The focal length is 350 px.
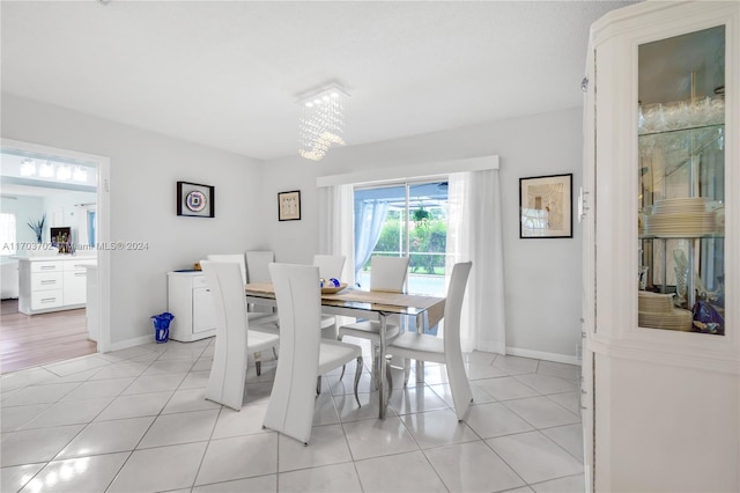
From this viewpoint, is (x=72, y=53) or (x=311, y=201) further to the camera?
(x=311, y=201)

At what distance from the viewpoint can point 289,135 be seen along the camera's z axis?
4.14m

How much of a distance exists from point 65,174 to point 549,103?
6.81 m

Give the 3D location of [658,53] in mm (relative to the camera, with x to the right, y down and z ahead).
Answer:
(1157, -772, 1385)

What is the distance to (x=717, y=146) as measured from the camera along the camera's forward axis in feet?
4.38

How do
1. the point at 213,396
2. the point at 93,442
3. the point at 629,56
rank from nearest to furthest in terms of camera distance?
1. the point at 629,56
2. the point at 93,442
3. the point at 213,396

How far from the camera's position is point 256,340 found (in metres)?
2.57

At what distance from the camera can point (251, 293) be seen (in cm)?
291

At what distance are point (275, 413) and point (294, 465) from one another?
1.28ft

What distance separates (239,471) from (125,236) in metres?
3.11

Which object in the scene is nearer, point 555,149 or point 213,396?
point 213,396

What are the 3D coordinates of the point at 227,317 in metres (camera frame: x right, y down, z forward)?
(-1.02, 0.51, 2.47)

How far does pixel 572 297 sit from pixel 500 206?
1.12 meters

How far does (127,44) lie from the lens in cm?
219

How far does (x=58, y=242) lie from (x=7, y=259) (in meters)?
0.81

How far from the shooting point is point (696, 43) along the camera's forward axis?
4.43ft

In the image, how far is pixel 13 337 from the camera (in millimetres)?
4156

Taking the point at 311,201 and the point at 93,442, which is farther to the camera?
the point at 311,201

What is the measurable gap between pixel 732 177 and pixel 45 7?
10.8 ft

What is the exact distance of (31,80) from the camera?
8.87 feet

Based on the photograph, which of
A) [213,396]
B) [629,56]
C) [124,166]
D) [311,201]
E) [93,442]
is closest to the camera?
[629,56]

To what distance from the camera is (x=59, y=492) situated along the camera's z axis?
1.61 metres

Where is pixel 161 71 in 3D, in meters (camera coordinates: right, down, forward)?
(-1.54, -1.29, 2.55)
